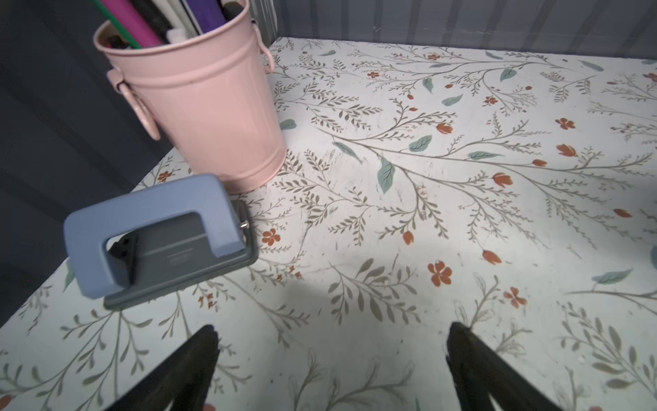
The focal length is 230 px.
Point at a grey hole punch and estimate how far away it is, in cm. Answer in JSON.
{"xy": [190, 240], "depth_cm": 17.2}
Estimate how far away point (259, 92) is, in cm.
16.9
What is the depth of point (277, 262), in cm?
17.1
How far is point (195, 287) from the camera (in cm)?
16.6
